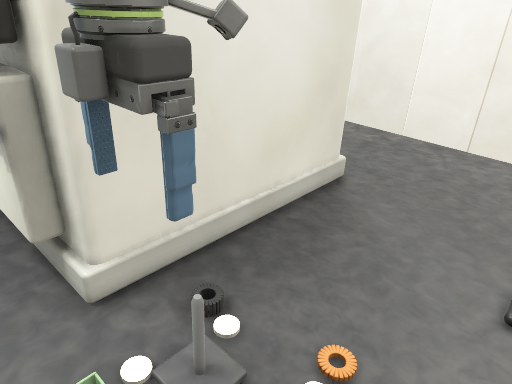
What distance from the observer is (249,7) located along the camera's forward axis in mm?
709

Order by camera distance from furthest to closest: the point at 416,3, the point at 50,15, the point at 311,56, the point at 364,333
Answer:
the point at 416,3, the point at 311,56, the point at 364,333, the point at 50,15

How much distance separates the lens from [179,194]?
0.288 m

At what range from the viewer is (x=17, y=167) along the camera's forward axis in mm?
584

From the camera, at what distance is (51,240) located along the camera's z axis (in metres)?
0.717

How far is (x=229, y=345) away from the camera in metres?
0.603

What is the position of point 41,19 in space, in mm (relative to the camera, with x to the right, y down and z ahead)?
(-274, -220, 485)

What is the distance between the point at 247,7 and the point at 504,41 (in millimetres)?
2143

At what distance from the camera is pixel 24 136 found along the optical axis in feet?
1.889

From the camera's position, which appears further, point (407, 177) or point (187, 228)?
point (407, 177)

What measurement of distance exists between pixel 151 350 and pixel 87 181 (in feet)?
0.919

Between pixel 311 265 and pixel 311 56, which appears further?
pixel 311 56

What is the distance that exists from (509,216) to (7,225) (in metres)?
1.271

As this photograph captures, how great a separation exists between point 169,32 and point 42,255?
0.523 m

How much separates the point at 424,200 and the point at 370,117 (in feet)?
6.385

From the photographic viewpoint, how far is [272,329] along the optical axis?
0.636 m

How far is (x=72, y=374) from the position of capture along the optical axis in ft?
1.787

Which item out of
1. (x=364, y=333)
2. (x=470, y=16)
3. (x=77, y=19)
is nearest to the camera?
(x=77, y=19)

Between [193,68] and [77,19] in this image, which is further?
[193,68]

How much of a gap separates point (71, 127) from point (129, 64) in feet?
1.164

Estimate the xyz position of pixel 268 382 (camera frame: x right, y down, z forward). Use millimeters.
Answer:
(18, 275, 547)

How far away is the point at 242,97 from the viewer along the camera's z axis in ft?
2.544

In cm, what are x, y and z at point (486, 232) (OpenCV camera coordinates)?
(57.5, 10.1, 94.8)
